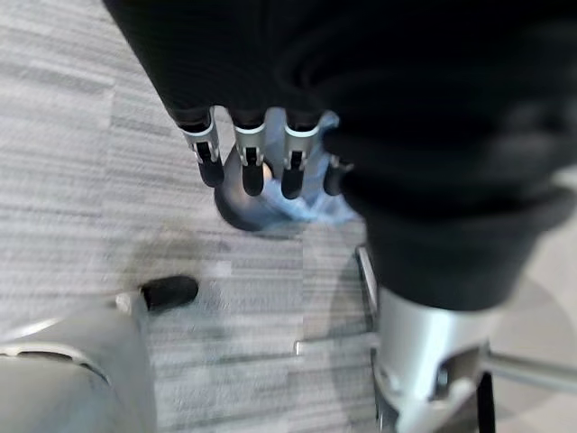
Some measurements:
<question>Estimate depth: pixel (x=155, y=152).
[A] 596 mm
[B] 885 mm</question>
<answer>[A]</answer>
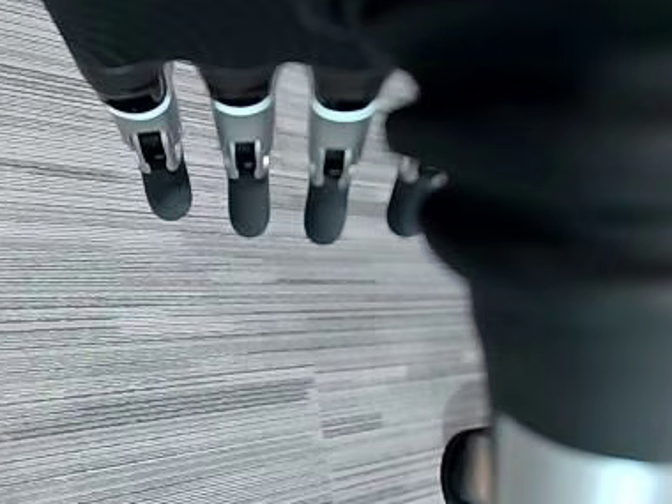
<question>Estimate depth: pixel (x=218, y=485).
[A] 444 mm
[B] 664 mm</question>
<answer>[B]</answer>
